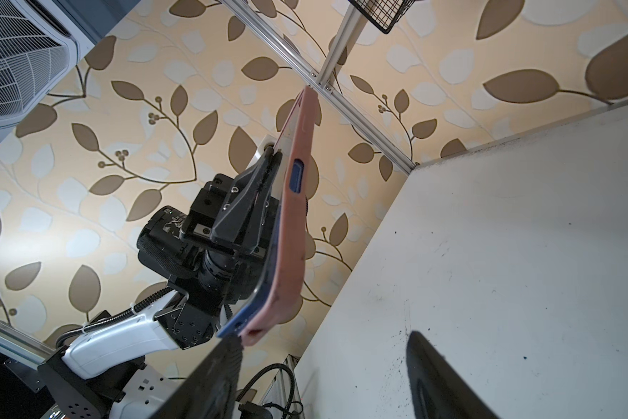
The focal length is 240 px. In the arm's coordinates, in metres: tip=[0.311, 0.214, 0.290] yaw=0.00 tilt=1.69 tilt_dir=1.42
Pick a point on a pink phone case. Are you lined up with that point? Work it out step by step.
Pink phone case: at (298, 208)
Spot straight below the gripper: (320, 346)
Offset right in the picture ≈ 0.031 m, after correcting for the viewing angle (in raw pixels, the point is left of the landing spot)
Offset up in the picture ≈ 0.016 m
Picture right, in the arm's axes = (cos(yaw), sin(yaw)) = (cos(0.00), sin(0.00)) = (1.000, 0.000)
Picture up, in the arm's axes = (-sin(yaw), cos(yaw)) = (0.000, 1.000)
Move = offset right × picture right + offset up × picture up = 0.031 × (1.000, 0.000) + 0.016 × (0.000, 1.000) = (0.031, 0.016) m
Target = tip + move = (0.311, 0.214) + (0.031, 0.016) = (0.342, 0.230) m
Distance to move = √(0.031² + 0.016²) = 0.035 m
Lined up (within 0.02 m)? 0.035 ≥ 0.02, so no
